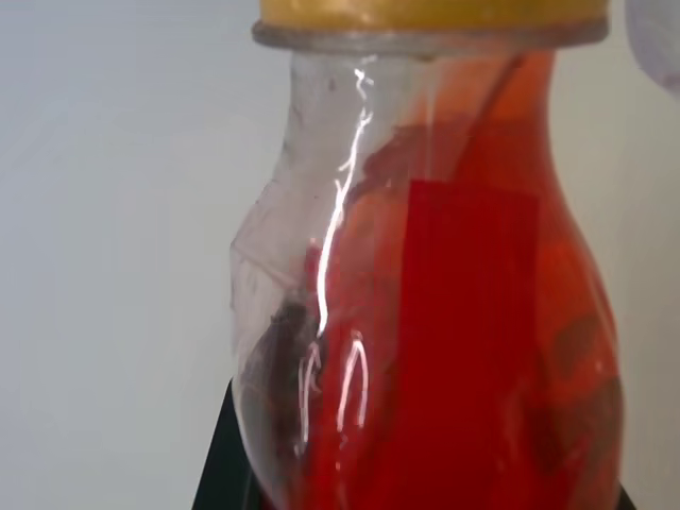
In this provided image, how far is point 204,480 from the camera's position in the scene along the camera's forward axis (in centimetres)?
6.3

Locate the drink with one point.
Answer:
(457, 352)
